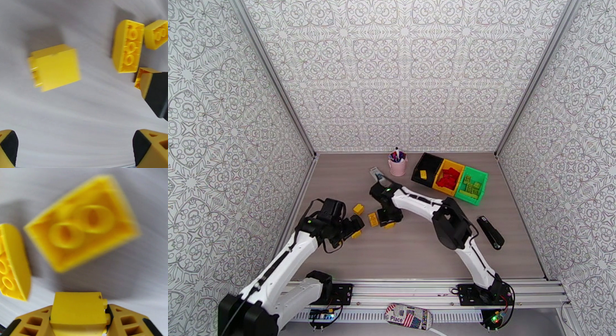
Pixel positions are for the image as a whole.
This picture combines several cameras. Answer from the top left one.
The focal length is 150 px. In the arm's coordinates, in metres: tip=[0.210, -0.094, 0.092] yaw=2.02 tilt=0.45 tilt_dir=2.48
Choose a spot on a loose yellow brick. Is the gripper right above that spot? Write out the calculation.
Loose yellow brick: pixel (54, 67)
Spot straight below the gripper: (41, 93)
Offset right in the picture ≈ 0.007 m
Offset up in the picture ≈ 0.037 m
Picture right, in the arm's axes = (cos(yaw), sin(yaw)) = (cos(2.02), sin(2.02)) = (-0.434, 0.901)
Picture up, in the arm's axes = (-sin(yaw), cos(yaw)) = (-0.901, -0.434)
Move = offset right · picture right + offset up · picture up = 0.007 · (-0.434, 0.901) + 0.037 · (-0.901, -0.434) = (-0.036, -0.010) m
New position = tip + move = (0.210, -0.094) + (-0.036, -0.010) = (0.174, -0.104) m
Distance to move = √((-0.036)² + (-0.010)²) = 0.037 m
Lined up (within 0.02 m)? 0.037 ≥ 0.02, so no
